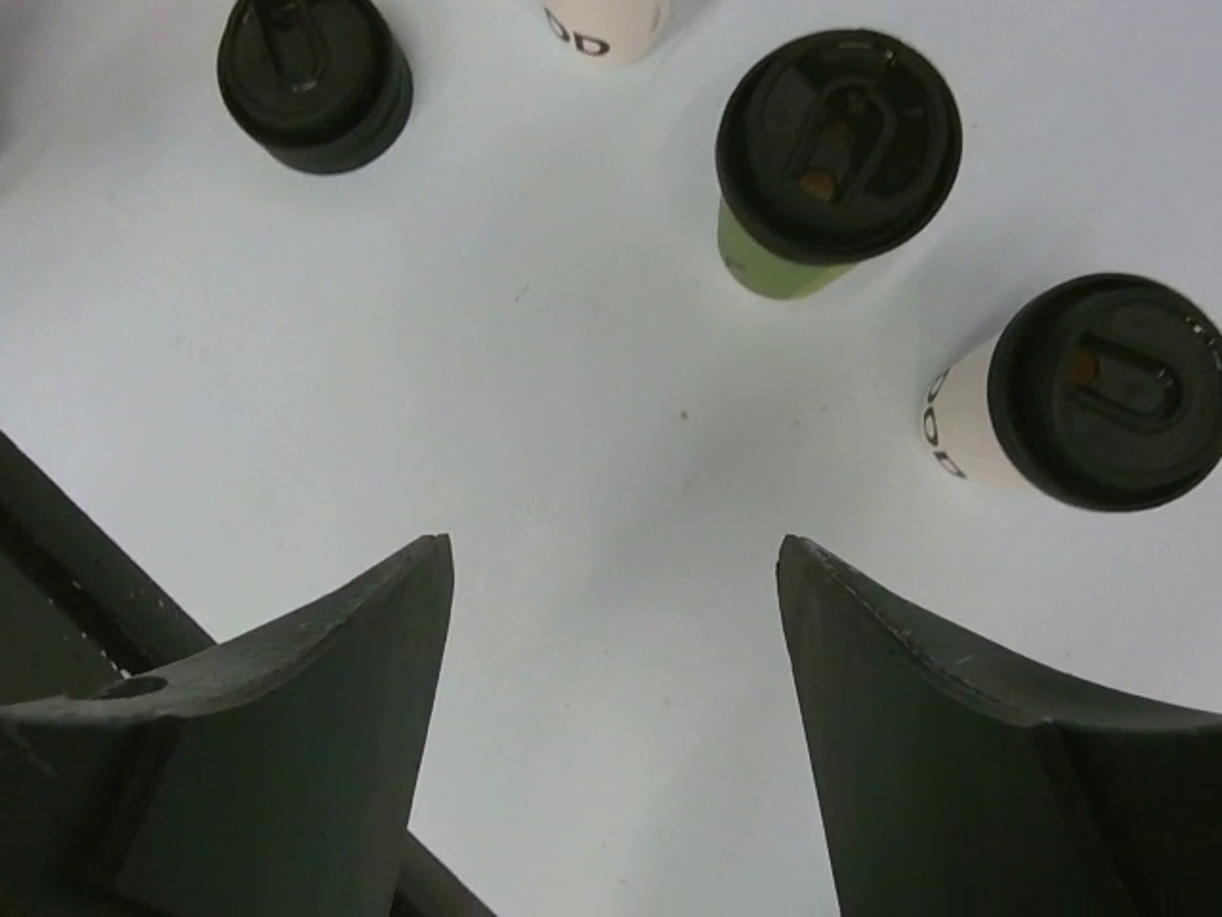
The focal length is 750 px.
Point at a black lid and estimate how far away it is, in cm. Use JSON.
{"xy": [842, 132], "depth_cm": 26.7}
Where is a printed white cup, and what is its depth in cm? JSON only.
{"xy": [613, 33], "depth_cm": 35.8}
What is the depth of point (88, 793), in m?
0.052
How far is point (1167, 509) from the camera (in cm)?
37.8
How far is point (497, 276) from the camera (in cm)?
38.7
